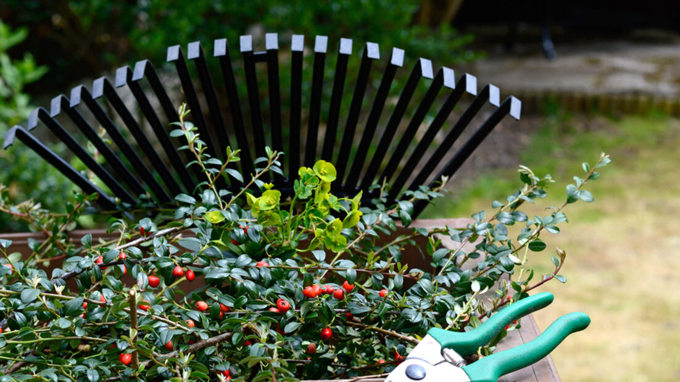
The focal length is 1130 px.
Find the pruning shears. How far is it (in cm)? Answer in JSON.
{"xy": [453, 368], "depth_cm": 85.7}
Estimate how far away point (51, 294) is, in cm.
90.6
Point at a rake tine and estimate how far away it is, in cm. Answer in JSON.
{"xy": [274, 95], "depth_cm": 111.7}
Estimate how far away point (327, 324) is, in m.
0.927
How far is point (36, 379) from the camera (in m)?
0.888
